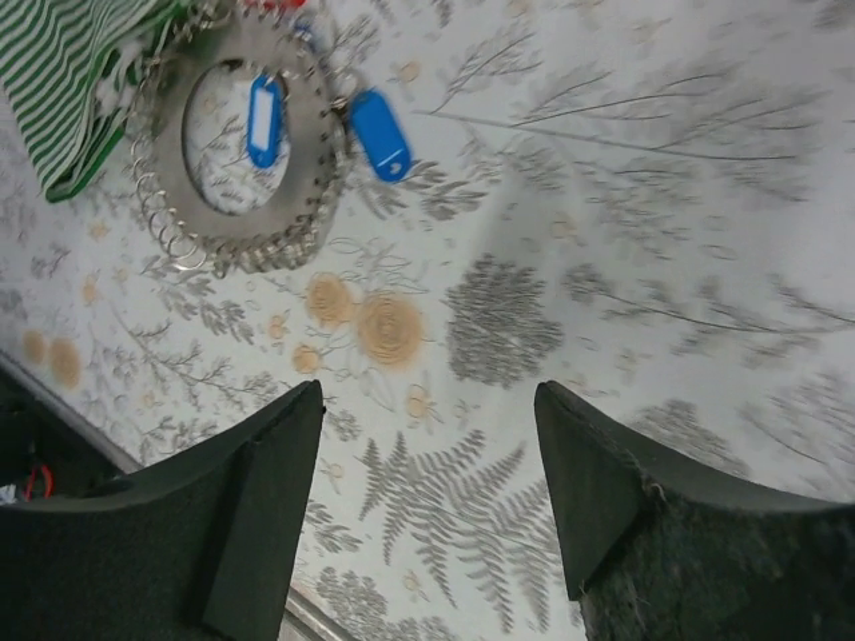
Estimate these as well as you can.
**In the frame, is the green-and-white striped cloth seen at (72, 54) to the right or to the left of the blue key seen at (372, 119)?**
left

**Along the gripper's pointing axis, does a displacement of 70 mm leave the fingertips short of the plane level with the blue key?**
yep

